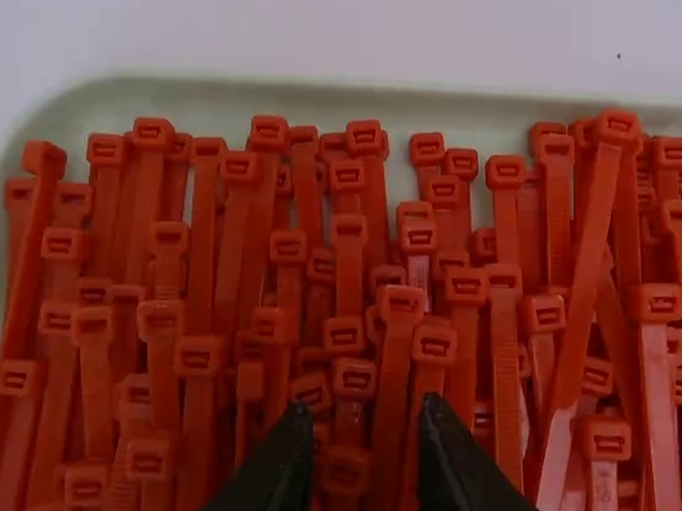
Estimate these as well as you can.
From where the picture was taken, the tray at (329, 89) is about 13.1 cm away.
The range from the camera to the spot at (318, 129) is 13.2 cm.
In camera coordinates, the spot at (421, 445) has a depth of 9.1 cm.
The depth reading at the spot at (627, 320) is 10.9 cm.
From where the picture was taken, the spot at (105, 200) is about 12.5 cm away.
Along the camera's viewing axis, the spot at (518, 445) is 10.3 cm out.
